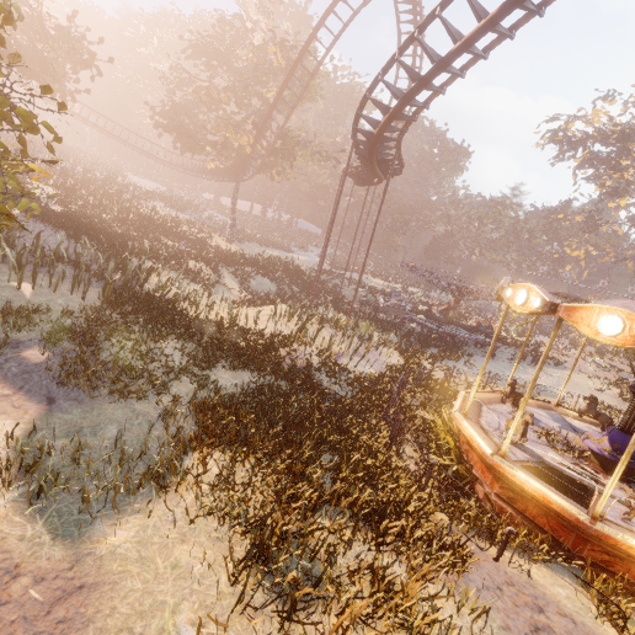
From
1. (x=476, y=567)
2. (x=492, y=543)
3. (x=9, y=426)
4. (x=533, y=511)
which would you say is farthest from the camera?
(x=533, y=511)

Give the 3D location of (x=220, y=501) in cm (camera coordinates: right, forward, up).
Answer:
(-134, 528, -253)

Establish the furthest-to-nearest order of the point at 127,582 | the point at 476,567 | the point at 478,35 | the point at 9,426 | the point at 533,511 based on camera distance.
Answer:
the point at 478,35 → the point at 533,511 → the point at 476,567 → the point at 9,426 → the point at 127,582

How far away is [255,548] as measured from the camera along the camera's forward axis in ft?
15.4

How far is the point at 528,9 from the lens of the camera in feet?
37.5

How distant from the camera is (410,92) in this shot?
1442cm

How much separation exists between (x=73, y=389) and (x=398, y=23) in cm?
3799

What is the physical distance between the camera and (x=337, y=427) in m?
10.9

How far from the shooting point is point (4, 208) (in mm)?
5366

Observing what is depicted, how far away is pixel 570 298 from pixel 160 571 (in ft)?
44.5

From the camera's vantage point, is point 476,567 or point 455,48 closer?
point 476,567

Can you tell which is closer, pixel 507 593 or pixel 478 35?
pixel 507 593

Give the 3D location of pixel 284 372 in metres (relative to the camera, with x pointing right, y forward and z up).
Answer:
(-1.01, 11.76, -1.66)

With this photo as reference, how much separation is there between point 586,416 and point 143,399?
14.2 metres

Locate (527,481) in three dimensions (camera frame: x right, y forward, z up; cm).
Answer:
(431, 829, -341)

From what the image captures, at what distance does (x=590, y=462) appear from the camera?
407 inches

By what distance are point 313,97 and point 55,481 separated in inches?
1505

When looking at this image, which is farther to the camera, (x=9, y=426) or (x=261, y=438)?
(x=261, y=438)

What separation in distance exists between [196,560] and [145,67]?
77017 millimetres

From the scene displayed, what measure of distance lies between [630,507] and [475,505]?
286 centimetres

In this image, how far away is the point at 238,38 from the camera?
39.3m

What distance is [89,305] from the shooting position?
428 inches

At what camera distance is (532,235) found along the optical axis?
79.5 metres
